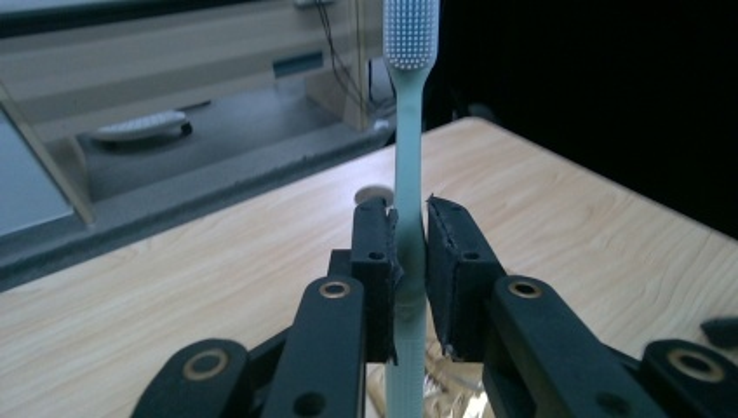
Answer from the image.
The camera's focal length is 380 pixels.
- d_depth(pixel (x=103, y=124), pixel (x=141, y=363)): 0.96 meters
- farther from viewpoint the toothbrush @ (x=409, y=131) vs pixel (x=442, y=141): pixel (x=442, y=141)
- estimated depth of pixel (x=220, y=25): 1.28 meters
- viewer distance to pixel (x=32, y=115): 1.14 meters
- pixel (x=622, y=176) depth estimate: 1.03 meters
